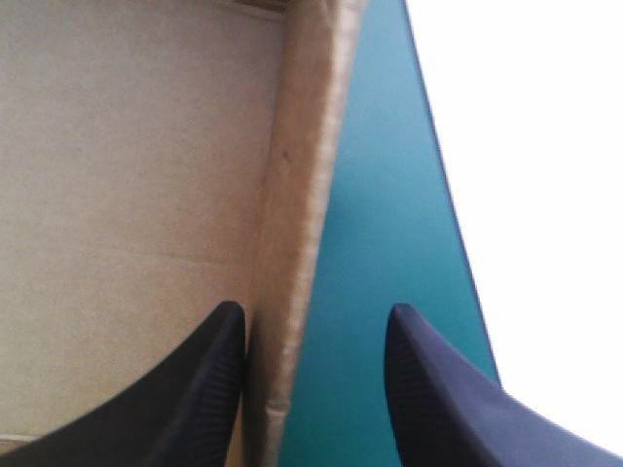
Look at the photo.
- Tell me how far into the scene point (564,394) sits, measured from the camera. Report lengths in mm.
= 223
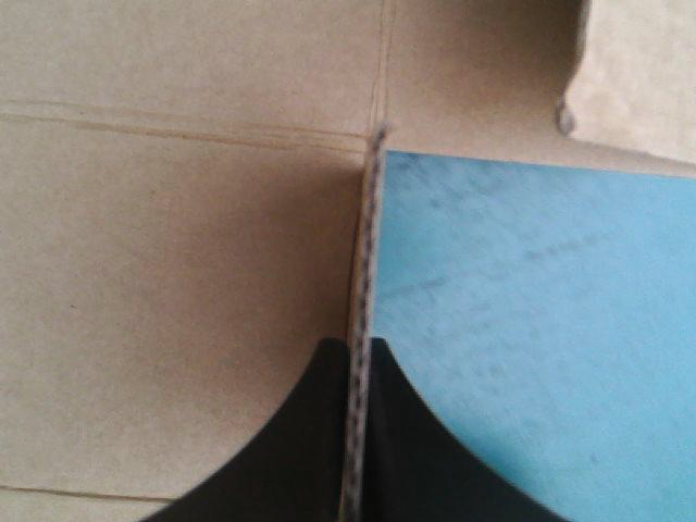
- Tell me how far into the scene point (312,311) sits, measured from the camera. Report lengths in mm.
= 178
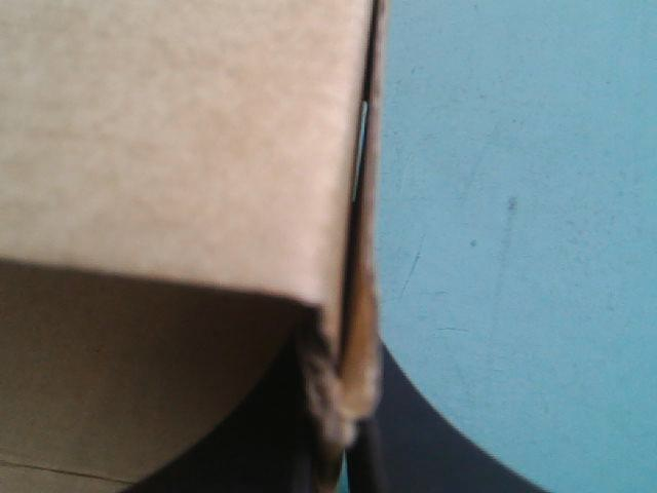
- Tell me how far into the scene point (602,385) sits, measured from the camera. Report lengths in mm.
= 304
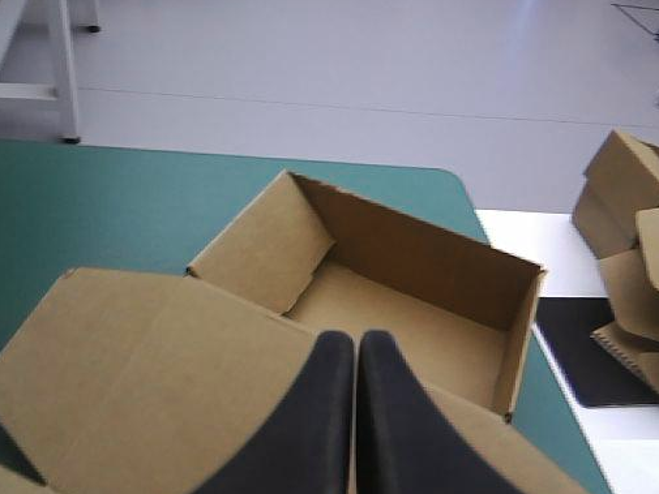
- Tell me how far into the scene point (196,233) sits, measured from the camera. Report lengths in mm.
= 733
